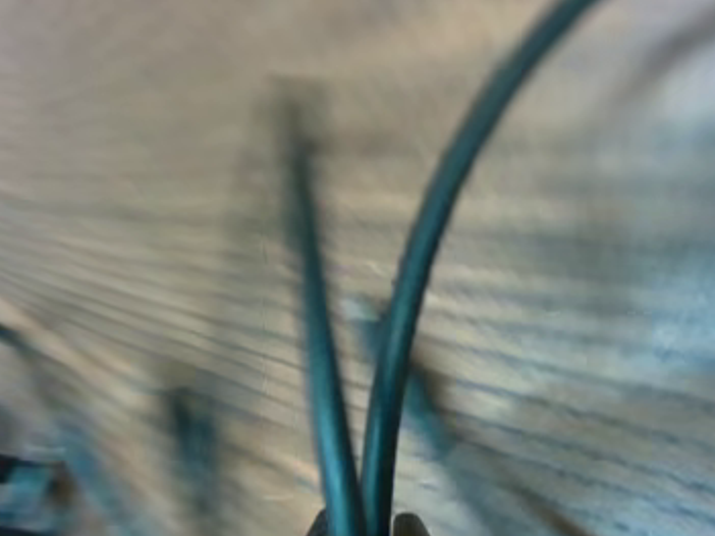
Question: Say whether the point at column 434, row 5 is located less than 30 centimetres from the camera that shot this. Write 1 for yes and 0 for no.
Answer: 1

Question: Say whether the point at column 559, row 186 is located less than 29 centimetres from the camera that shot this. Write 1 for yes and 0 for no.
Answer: 1

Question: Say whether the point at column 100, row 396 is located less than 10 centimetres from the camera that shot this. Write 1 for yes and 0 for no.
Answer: 0

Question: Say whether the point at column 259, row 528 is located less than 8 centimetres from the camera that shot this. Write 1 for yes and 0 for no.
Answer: 0

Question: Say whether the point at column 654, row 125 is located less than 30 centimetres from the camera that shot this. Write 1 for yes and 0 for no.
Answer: 1

